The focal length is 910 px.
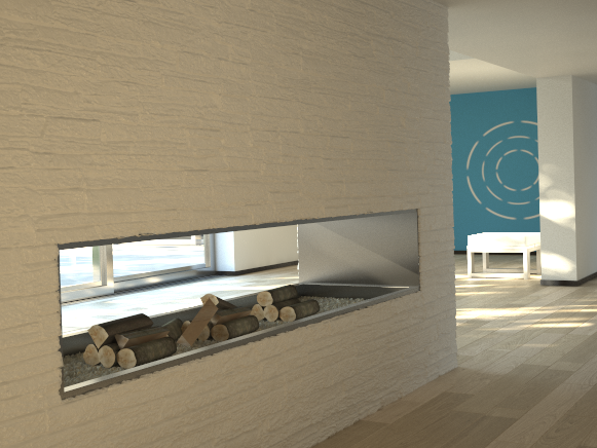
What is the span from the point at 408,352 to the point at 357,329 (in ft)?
1.96

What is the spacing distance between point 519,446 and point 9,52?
95.2 inches

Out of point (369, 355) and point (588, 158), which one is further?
point (588, 158)

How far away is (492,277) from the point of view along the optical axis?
961 cm

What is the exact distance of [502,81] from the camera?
11283 mm

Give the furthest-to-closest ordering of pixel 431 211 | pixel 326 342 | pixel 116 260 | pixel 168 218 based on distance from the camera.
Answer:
pixel 116 260 > pixel 431 211 > pixel 326 342 > pixel 168 218

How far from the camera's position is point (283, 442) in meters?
3.36

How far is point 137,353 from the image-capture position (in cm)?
302

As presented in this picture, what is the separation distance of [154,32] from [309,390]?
1.56 meters

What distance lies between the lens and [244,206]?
314 cm

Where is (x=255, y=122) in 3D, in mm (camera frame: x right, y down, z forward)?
(-153, -358, 3211)

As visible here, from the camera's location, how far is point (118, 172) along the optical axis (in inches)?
100

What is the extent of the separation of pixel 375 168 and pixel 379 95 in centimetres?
34

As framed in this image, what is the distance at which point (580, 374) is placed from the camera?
4.83 metres

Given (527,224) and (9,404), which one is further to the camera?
(527,224)

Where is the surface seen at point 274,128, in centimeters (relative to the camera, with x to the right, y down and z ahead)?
(-9, -35, 333)

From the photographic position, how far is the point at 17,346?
2.22 metres

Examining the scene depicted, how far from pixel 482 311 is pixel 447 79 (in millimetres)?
2690

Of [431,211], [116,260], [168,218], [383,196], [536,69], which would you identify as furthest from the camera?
[116,260]

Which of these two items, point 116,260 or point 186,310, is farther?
point 116,260

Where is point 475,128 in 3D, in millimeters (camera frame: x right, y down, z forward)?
(2386, -1292, 12578)

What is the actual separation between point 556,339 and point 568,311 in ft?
4.16

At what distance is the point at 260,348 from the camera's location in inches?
127
